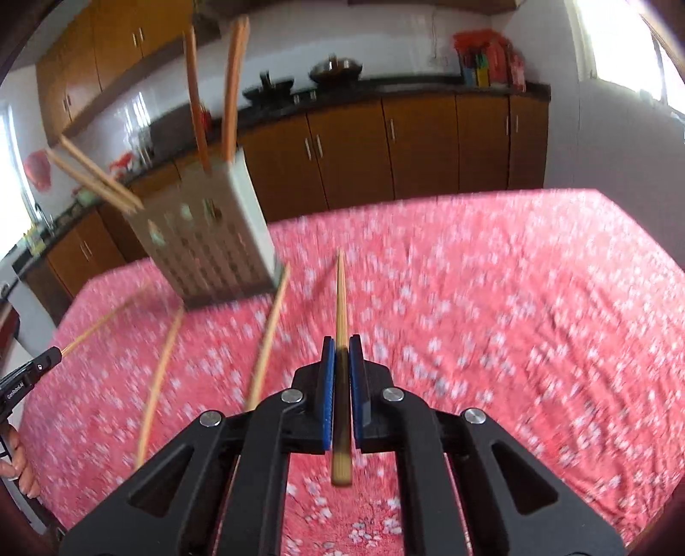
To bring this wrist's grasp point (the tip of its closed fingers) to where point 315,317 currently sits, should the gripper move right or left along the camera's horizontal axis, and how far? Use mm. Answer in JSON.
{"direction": "left", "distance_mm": 26}

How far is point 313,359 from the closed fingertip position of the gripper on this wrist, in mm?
92

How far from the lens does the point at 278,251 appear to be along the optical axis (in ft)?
1.13

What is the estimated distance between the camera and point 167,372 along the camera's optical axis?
21.9 cm

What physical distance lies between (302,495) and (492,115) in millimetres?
1726

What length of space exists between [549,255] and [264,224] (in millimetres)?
337

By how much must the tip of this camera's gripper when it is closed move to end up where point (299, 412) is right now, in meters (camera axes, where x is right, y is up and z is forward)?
(-0.014, -0.003, -0.058)

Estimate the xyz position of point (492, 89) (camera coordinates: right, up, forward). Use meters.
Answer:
(0.857, 1.076, 1.036)

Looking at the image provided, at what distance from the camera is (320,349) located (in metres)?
0.22

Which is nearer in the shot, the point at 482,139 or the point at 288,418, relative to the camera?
the point at 288,418

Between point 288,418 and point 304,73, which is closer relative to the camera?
point 288,418

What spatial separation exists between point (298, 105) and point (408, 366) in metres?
1.34

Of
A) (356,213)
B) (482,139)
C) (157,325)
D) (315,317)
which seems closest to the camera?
(315,317)

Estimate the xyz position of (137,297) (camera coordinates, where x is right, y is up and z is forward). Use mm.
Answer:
(-335, -32, 337)

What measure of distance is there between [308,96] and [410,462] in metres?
1.58

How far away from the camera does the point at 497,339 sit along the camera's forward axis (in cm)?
18.9

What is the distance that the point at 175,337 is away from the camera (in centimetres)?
25.7

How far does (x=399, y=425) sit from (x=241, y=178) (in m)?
0.23

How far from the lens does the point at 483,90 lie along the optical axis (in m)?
1.04

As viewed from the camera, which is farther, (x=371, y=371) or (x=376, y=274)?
(x=376, y=274)

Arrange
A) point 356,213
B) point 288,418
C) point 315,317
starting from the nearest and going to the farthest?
point 288,418 < point 315,317 < point 356,213

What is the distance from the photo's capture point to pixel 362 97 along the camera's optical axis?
1081mm

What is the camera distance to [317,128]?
117.0 centimetres

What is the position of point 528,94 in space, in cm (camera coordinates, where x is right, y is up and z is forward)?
(114.6, 112.9, 101.1)

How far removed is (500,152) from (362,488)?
5.758 feet

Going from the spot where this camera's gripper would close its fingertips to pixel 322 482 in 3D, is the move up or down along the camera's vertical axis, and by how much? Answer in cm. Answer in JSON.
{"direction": "down", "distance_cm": 9.7}

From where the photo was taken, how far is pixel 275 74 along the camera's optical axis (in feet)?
4.43
